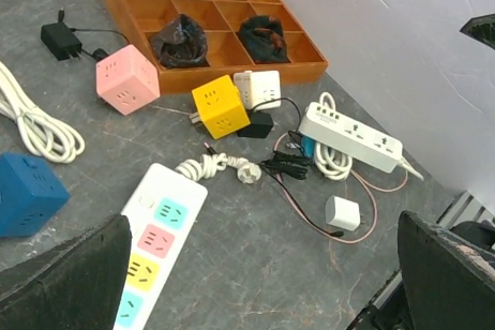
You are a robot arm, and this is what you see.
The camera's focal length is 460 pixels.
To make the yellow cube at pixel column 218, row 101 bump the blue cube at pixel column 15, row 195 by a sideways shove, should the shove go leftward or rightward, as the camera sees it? leftward
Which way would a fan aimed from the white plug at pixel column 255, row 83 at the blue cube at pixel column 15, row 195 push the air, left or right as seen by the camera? left
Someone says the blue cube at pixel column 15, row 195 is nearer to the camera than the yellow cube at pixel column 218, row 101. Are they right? yes
